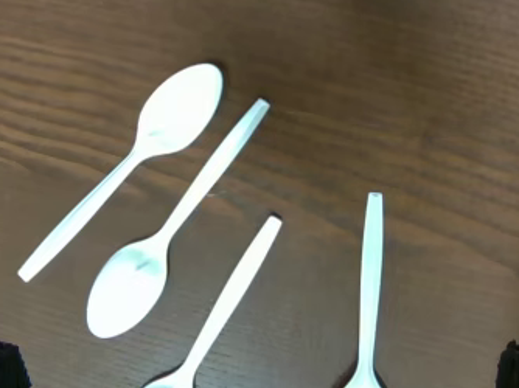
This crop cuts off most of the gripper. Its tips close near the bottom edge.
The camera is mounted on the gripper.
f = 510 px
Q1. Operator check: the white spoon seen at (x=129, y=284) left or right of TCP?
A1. From what I can see, left.

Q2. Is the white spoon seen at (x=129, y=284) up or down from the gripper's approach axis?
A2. You'd move down.

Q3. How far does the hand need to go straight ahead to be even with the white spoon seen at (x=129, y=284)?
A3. About 17.0 cm.

